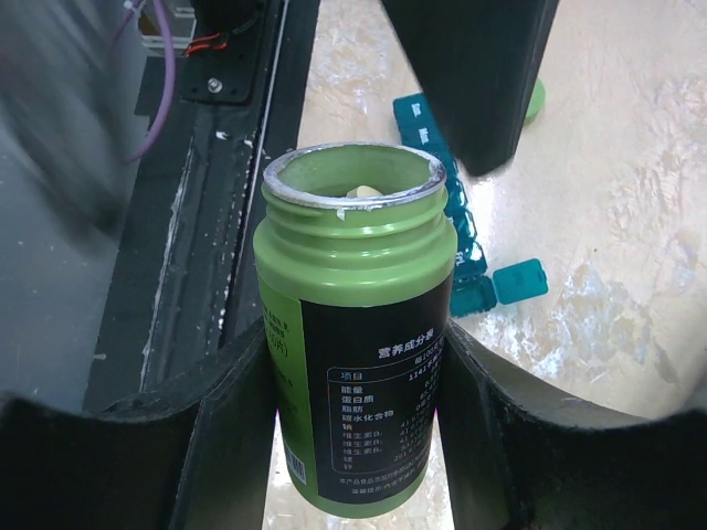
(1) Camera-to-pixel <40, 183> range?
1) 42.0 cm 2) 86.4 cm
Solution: 1) 42.0 cm
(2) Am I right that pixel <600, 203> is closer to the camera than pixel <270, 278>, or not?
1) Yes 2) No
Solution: 2) No
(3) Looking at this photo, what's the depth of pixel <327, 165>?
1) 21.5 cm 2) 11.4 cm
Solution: 2) 11.4 cm
